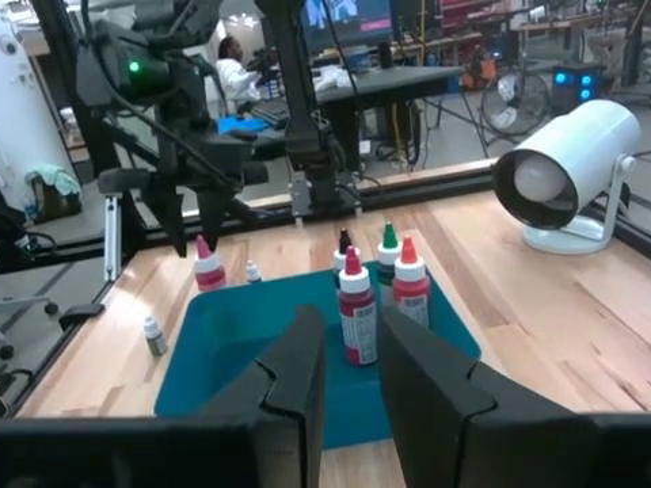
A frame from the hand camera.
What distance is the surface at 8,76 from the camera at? approximately 358.6 cm
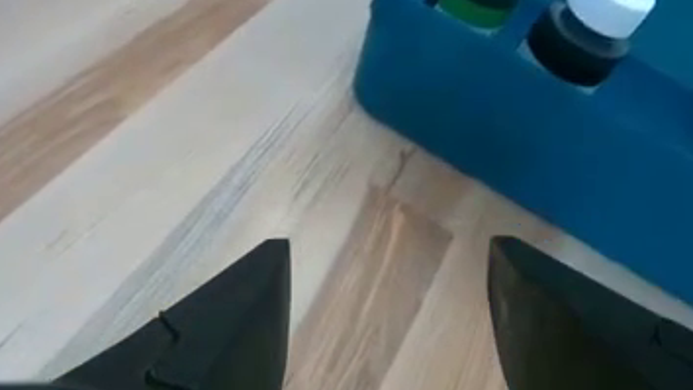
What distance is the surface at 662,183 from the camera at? approximately 23.9 cm
